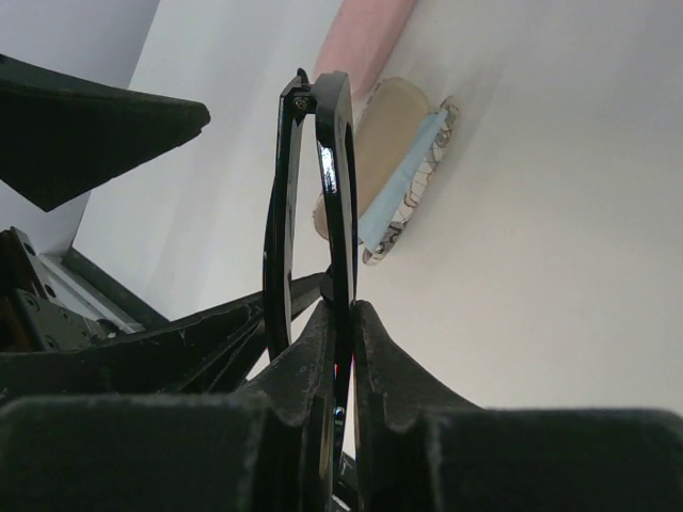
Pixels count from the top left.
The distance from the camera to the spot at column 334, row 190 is 3.9 inches.
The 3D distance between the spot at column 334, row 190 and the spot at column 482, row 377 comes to 12.6 inches.
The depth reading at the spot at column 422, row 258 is 16.3 inches.
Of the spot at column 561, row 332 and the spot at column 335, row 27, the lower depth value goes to the spot at column 561, row 332.
